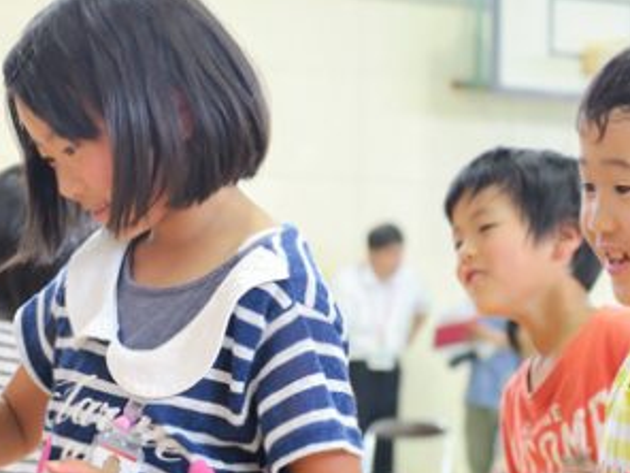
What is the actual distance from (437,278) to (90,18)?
278 inches

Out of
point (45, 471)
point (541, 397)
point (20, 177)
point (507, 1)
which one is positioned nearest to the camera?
point (45, 471)

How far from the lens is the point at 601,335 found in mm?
2090

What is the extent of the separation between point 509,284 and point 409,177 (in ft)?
20.2

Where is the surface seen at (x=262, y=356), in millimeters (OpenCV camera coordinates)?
(-44, 102, 1440)

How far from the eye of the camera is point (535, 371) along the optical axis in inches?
86.3

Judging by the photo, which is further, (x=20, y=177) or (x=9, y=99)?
(x=20, y=177)

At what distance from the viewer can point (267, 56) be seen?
8.17 metres

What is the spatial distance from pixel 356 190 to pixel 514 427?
6.14 m

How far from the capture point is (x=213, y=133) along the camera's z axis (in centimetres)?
150

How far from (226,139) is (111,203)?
118mm

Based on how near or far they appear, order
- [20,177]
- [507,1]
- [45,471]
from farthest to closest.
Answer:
1. [507,1]
2. [20,177]
3. [45,471]

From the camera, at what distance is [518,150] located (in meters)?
2.35

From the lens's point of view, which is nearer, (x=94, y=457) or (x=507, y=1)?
(x=94, y=457)

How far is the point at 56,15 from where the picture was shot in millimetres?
1520

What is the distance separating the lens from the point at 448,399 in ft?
27.3

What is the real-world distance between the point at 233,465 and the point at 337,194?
682 centimetres

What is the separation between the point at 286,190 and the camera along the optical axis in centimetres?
815

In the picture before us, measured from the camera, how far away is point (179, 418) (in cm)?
146

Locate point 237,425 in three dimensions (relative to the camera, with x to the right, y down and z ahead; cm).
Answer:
(-7, 16, 145)

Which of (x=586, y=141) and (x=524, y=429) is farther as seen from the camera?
(x=524, y=429)

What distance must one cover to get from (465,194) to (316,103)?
596 centimetres

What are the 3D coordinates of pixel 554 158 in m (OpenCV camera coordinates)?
(0.32, -0.10, 2.33)
